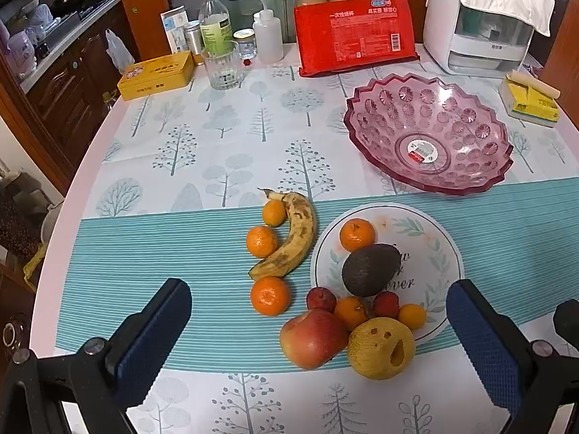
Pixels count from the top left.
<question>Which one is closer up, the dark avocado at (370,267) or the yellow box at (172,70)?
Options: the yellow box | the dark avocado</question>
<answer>the dark avocado</answer>
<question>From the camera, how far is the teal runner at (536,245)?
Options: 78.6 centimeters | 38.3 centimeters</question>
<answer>38.3 centimeters</answer>
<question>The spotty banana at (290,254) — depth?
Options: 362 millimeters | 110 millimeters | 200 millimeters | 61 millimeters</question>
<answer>362 millimeters</answer>
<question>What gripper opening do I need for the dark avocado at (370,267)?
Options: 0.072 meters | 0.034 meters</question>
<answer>0.072 meters</answer>
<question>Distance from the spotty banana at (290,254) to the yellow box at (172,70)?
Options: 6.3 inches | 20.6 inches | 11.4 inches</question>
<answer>20.6 inches</answer>
